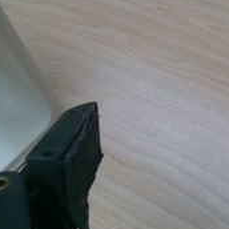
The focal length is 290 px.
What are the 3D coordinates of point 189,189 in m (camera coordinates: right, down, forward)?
(0.057, 0.057, 0.217)

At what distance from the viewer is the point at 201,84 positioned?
270 millimetres

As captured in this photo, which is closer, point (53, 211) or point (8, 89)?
point (53, 211)

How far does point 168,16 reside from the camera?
338 millimetres

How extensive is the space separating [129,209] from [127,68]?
0.146 metres

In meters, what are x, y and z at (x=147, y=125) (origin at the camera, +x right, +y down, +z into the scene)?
(0.030, 0.010, 0.259)

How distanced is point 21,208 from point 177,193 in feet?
0.577

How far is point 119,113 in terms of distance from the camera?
273 millimetres

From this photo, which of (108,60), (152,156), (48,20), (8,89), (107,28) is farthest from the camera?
(48,20)

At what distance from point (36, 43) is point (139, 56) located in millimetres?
130

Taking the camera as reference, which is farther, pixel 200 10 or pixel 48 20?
pixel 48 20

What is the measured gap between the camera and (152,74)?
11.50 inches

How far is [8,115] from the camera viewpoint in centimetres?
28.5

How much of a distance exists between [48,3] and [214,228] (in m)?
0.351

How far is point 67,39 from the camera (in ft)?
1.158

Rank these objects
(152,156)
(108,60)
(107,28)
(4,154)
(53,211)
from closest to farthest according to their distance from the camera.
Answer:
1. (53,211)
2. (152,156)
3. (4,154)
4. (108,60)
5. (107,28)

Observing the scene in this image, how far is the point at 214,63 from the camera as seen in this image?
28.1 centimetres

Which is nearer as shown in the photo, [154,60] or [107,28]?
[154,60]

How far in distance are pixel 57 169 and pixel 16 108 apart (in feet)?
0.758

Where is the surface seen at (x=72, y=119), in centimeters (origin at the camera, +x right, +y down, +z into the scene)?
(-1.2, 0.1, 8.9)

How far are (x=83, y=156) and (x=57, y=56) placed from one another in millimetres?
273

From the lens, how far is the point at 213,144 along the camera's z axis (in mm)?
233

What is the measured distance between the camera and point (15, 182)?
6.8 centimetres
